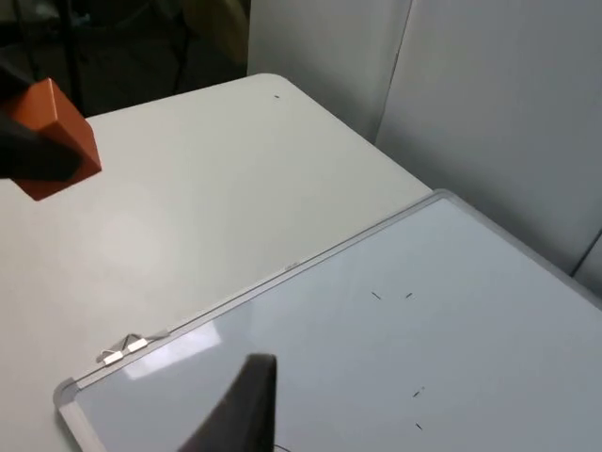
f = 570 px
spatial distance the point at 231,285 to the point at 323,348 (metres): 0.137
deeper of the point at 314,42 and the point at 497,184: point at 314,42
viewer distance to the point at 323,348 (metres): 0.629
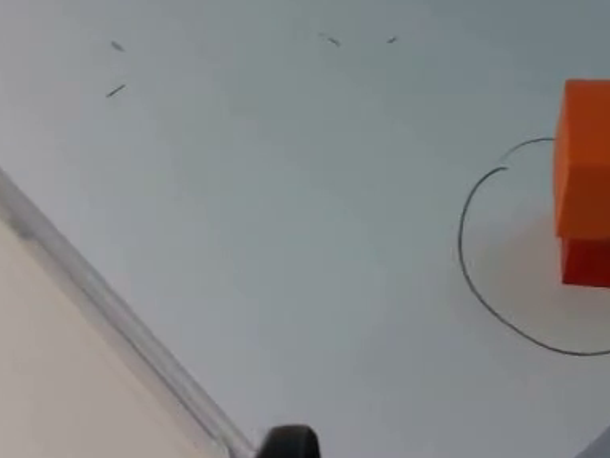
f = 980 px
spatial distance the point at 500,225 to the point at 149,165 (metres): 0.198
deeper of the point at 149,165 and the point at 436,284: point at 149,165
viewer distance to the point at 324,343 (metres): 0.463
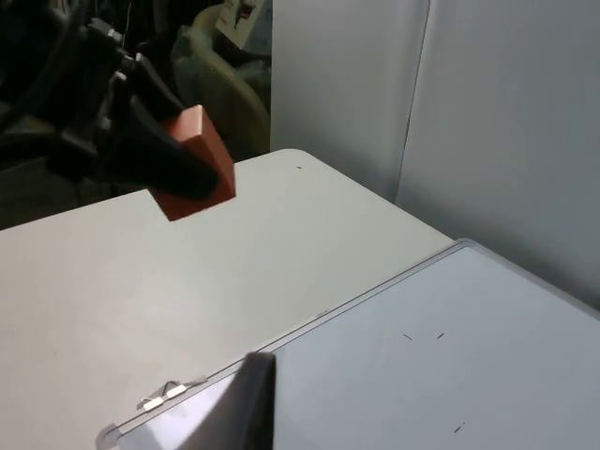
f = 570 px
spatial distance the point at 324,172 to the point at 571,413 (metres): 0.595
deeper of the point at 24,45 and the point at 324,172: point at 324,172
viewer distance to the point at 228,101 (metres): 2.090
